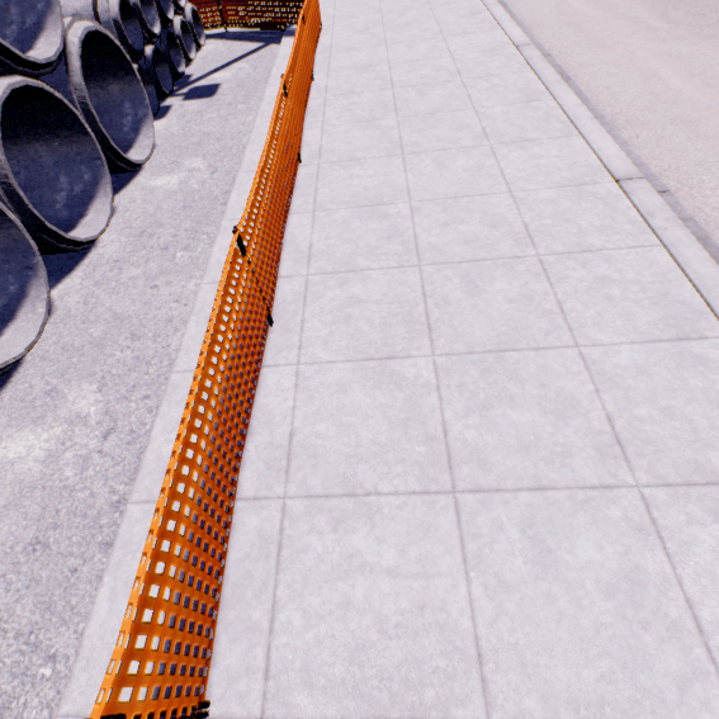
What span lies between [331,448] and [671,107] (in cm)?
775

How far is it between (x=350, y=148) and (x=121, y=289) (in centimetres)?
391

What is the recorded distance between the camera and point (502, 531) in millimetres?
2762

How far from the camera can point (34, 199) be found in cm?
604

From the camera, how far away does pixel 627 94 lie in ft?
23.0

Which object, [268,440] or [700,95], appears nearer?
[268,440]

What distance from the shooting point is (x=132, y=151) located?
7.18m

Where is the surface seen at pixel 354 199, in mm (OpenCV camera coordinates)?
(-76, -2119, 5391)

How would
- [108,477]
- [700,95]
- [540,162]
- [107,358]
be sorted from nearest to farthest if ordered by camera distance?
[108,477], [107,358], [540,162], [700,95]

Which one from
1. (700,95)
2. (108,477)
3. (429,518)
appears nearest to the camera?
(429,518)

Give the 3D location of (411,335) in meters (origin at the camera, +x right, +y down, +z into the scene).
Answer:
(0.49, -0.23, 3.88)

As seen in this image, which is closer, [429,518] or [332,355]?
[429,518]

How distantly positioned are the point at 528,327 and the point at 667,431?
52.1 inches

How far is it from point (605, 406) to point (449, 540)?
1.66 meters

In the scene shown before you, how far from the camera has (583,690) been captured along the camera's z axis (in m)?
2.24

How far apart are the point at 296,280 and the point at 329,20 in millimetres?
10084

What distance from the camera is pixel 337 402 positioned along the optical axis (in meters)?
3.50

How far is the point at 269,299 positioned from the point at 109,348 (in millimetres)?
1828

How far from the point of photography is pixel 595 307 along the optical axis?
12.7 feet

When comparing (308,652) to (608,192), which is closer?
(308,652)

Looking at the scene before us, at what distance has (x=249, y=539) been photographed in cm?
287

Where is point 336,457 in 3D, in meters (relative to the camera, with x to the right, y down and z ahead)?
(-0.18, 0.77, 3.19)

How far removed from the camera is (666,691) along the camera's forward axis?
7.26 ft
